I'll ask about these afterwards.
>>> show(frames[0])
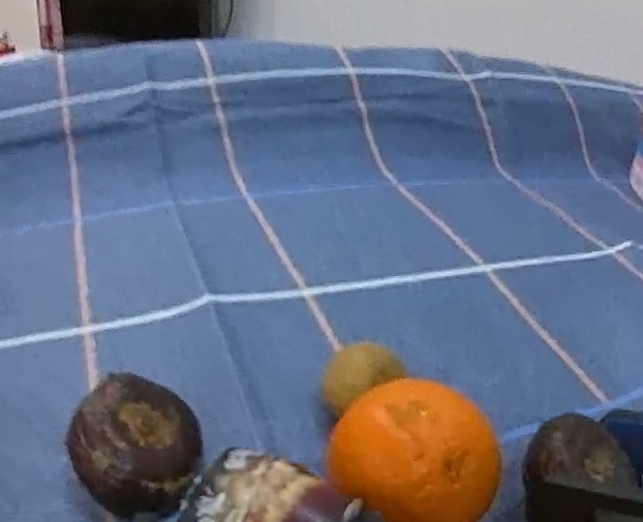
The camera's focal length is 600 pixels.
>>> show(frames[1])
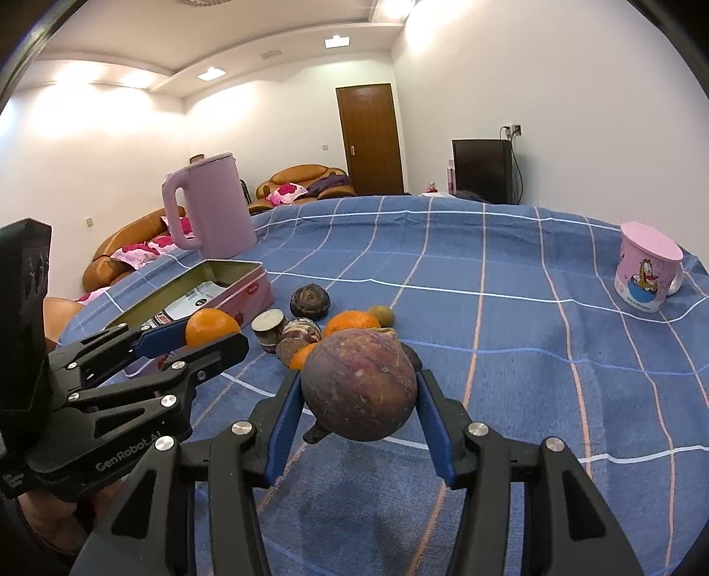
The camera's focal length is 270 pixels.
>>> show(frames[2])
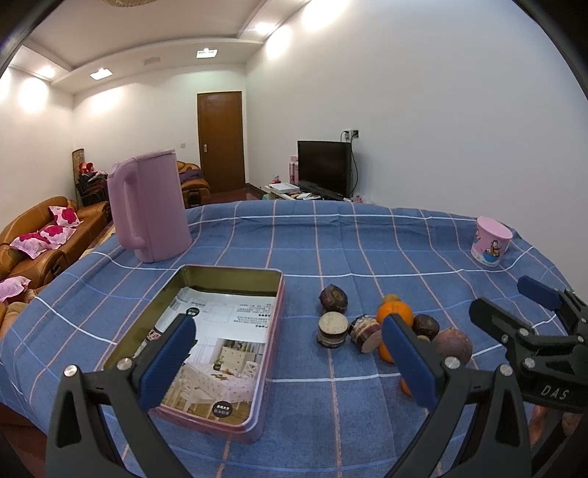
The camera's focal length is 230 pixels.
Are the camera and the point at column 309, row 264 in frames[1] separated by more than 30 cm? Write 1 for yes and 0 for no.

1

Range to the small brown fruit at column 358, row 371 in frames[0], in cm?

17.4

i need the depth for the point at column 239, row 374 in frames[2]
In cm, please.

19.7

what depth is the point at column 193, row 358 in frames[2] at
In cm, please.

20.9

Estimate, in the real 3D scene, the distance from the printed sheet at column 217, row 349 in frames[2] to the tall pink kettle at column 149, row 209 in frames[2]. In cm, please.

29.4

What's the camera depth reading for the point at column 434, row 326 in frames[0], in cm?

23.1

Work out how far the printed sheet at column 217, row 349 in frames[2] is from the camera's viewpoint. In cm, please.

22.3

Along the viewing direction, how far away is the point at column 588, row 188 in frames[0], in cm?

38.6

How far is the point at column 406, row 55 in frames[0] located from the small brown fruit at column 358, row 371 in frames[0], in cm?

29.4

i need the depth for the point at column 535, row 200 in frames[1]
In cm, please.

124.6

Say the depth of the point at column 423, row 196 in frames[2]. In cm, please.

118.5

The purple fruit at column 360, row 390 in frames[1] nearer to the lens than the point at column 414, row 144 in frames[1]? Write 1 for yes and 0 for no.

1

